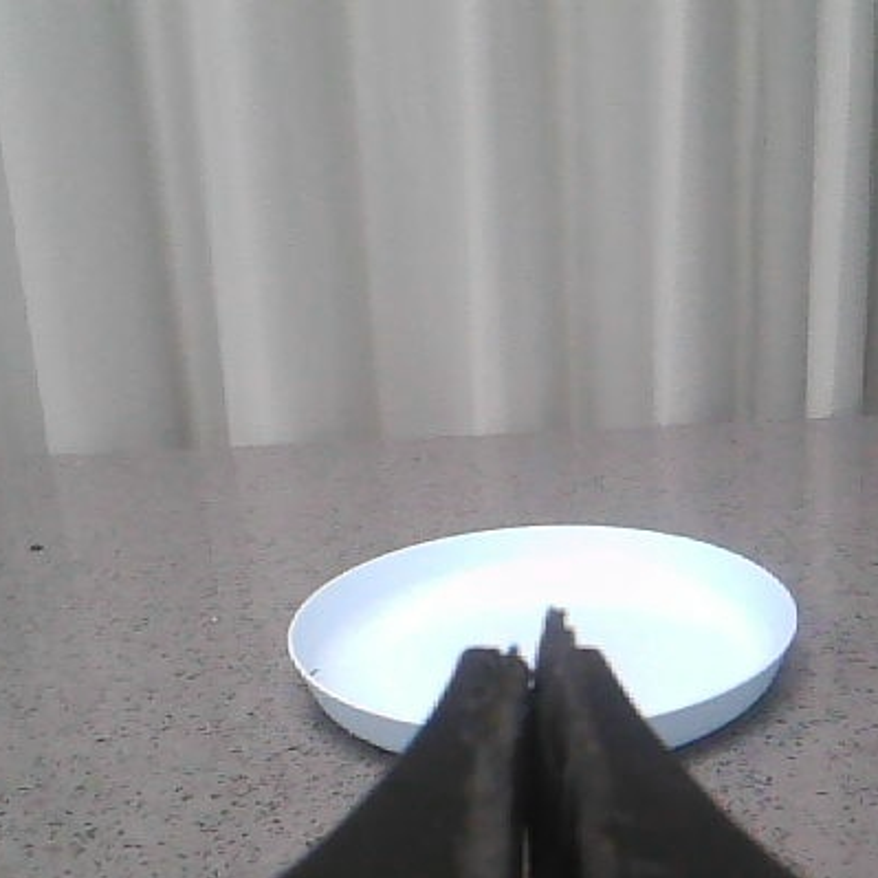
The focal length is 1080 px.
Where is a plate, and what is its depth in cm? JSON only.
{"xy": [667, 606], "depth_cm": 44.7}
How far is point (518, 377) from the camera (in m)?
0.755
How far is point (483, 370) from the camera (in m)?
0.751
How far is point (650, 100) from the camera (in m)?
0.714
